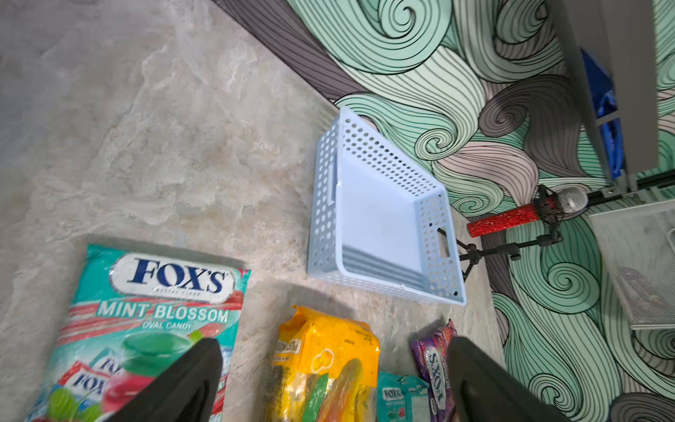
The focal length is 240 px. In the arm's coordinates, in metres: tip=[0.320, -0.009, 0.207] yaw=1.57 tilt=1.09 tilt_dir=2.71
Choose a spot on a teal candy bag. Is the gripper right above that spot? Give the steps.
Teal candy bag: pixel (148, 302)
Spot straight below the gripper: (206, 344)
Gap right in the picture ≈ -0.058 m
Gap up in the picture ≈ 0.030 m
Picture right, in the arm's axes = (cos(yaw), sin(yaw)) = (cos(1.57), sin(1.57)) = (0.001, 1.000)
Picture up, in the arm's axes = (-sin(yaw), cos(yaw)) = (-1.000, 0.001)
Move = gap right × picture right + gap up × picture up = -0.058 × (0.001, 1.000) + 0.030 × (-1.000, 0.001) = (-0.030, -0.058) m
Goal = tip + move = (0.320, -0.009) + (-0.030, -0.058) = (0.290, -0.067) m
Distance to move = √((-0.030)² + (-0.058)²) = 0.065 m
Lined up (within 0.02 m)? 0.065 ≥ 0.02, so no
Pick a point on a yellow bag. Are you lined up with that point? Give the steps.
Yellow bag: pixel (327, 355)
Spot straight below the gripper: (206, 344)
Gap right in the picture ≈ 0.116 m
Gap up in the picture ≈ -0.011 m
Picture right, in the arm's axes = (cos(yaw), sin(yaw)) = (cos(1.57), sin(1.57)) = (0.001, 1.000)
Picture up, in the arm's axes = (-sin(yaw), cos(yaw)) = (-1.000, 0.001)
Move = gap right × picture right + gap up × picture up = 0.116 × (0.001, 1.000) + (-0.011) × (-1.000, 0.001) = (0.011, 0.116) m
Goal = tip + move = (0.320, -0.009) + (0.011, 0.116) = (0.331, 0.107) m
Distance to move = √(0.011² + 0.116²) = 0.117 m
Lined up (within 0.02 m)? 0.117 ≥ 0.02, so no
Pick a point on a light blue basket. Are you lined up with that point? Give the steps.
Light blue basket: pixel (380, 208)
Spot straight below the gripper: (206, 344)
Gap right in the picture ≈ 0.290 m
Gap up in the picture ≈ 0.238 m
Picture right, in the arm's axes = (cos(yaw), sin(yaw)) = (cos(1.57), sin(1.57)) = (0.001, 1.000)
Picture up, in the arm's axes = (-sin(yaw), cos(yaw)) = (-1.000, 0.001)
Move = gap right × picture right + gap up × picture up = 0.290 × (0.001, 1.000) + 0.238 × (-1.000, 0.001) = (-0.238, 0.290) m
Goal = tip + move = (0.320, -0.009) + (-0.238, 0.290) = (0.082, 0.281) m
Distance to move = √((-0.238)² + 0.290²) = 0.375 m
Lined up (within 0.02 m)? 0.375 ≥ 0.02, so no
